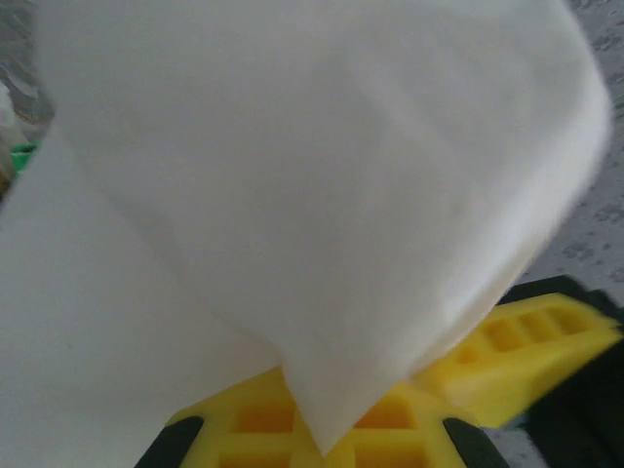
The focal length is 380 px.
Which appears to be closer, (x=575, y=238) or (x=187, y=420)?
(x=187, y=420)

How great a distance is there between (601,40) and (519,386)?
0.669 metres

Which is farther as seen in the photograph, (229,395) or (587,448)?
(587,448)

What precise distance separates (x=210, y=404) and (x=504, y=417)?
114mm

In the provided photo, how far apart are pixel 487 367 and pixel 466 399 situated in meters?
0.013

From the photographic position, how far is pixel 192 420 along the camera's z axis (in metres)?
0.062

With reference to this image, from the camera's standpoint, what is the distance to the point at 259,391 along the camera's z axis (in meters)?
0.072

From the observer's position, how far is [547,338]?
11.2 centimetres

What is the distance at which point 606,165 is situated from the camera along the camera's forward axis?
722mm

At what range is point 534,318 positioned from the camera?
0.381 feet

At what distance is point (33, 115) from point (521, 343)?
1.603 feet

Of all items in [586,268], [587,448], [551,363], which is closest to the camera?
[551,363]

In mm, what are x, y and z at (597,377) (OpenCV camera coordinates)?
(99, 51, 133)

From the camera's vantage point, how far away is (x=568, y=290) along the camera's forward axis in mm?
126

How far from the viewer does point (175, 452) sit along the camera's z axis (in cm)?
5.4

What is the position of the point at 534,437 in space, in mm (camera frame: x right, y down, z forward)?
(84, 78, 145)

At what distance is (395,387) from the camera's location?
7.1 cm

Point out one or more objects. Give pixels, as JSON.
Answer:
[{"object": "paper", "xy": [293, 195]}]
